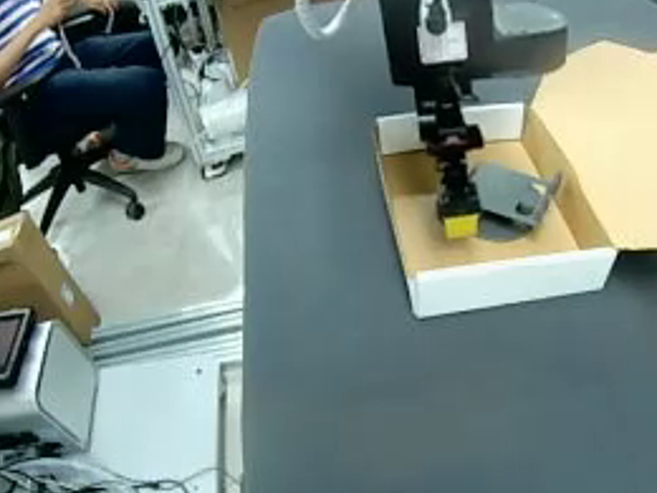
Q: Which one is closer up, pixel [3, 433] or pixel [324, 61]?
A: Pixel [324, 61].
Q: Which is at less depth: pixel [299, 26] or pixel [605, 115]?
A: Pixel [605, 115].
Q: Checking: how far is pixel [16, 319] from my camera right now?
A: Around 1.028 metres.
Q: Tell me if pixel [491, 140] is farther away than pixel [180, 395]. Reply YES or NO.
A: NO.
